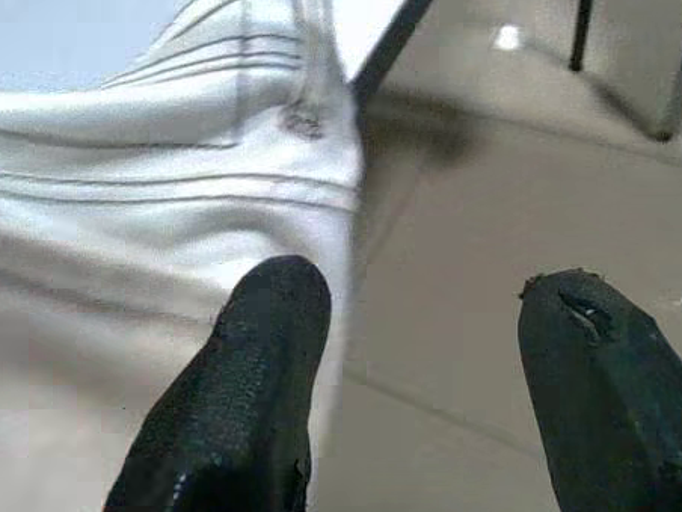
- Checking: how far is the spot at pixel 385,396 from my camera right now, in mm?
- Roughly 832 mm.
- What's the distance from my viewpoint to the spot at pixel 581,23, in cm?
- Roughly 101.8 cm.
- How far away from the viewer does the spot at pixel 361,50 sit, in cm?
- I'd say 20.4 cm.
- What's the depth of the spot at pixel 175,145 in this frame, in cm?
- Close to 17.4 cm.
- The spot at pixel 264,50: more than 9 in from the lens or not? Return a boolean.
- False
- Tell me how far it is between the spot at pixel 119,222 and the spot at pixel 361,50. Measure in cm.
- ~9.7 cm
